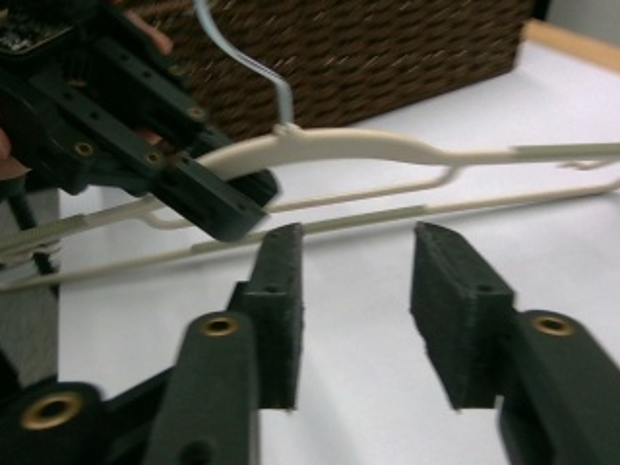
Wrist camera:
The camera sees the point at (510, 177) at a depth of 11.6 in.
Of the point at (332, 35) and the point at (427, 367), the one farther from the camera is the point at (332, 35).
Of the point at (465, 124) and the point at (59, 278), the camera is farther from the point at (465, 124).
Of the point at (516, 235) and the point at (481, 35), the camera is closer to the point at (516, 235).
